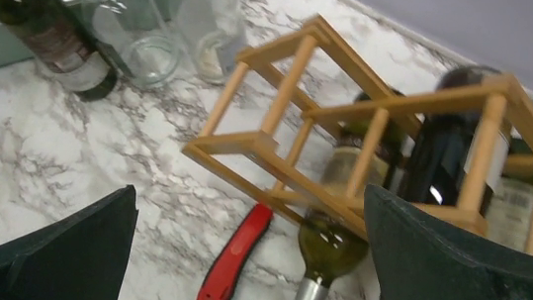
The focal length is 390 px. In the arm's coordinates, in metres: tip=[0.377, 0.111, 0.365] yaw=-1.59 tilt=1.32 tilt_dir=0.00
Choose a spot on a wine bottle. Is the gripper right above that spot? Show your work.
Wine bottle: at (25, 2)
Where the gripper would land: (289, 286)
Offset right in the image ≈ -0.275 m
Offset up in the image ≈ 0.286 m
Image right, in the arm's axes = (cos(yaw), sin(yaw)) = (cos(-1.59), sin(-1.59)) = (-0.019, -1.000)
Image up, in the arm's axes = (-sin(yaw), cos(yaw)) = (1.000, -0.019)
Move = offset right × image right + offset up × image up = -0.275 × (-0.019, -1.000) + 0.286 × (1.000, -0.019) = (0.291, 0.270) m
New position = tip + move = (0.377, 0.111) + (0.291, 0.270) = (0.668, 0.381) m
Distance to move = √(0.291² + 0.270²) = 0.397 m
Lined up (within 0.02 m)? 0.397 ≥ 0.02, so no
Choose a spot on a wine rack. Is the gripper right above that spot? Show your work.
Wine rack: at (501, 99)
Where the gripper would land: (289, 286)
Offset right in the image ≈ 0.169 m
Offset up in the image ≈ 0.099 m
Image right, in the arm's axes = (cos(yaw), sin(yaw)) = (cos(-1.59), sin(-1.59)) = (-0.019, -1.000)
Image up, in the arm's axes = (-sin(yaw), cos(yaw)) = (1.000, -0.019)
Move = offset right × image right + offset up × image up = 0.169 × (-0.019, -1.000) + 0.099 × (1.000, -0.019) = (0.096, -0.171) m
New position = tip + move = (0.377, 0.111) + (0.096, -0.171) = (0.473, -0.060) m
Distance to move = √(0.096² + (-0.171)²) = 0.196 m
Lined up (within 0.02 m)? 0.196 ≥ 0.02, so no
